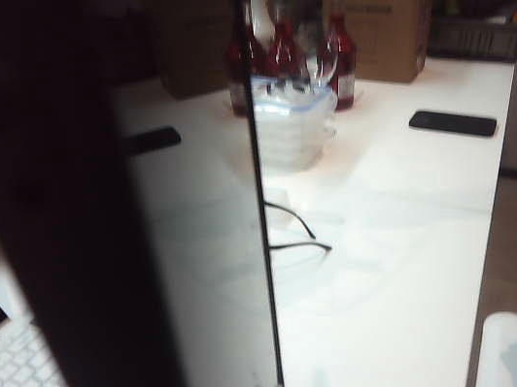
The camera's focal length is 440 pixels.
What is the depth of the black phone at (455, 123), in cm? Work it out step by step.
True span ≈ 16.1 cm
Edges: (413, 118), (494, 128)
Span in pixels = √((494 - 413)² + (128 - 118)²) = 82 px
Distance from the camera = focal length × true span / span in pixels = 440 × 16.1 / 82 = 86.4 cm
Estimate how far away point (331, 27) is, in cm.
93.6
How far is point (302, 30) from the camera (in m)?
0.93
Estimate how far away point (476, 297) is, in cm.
50.9
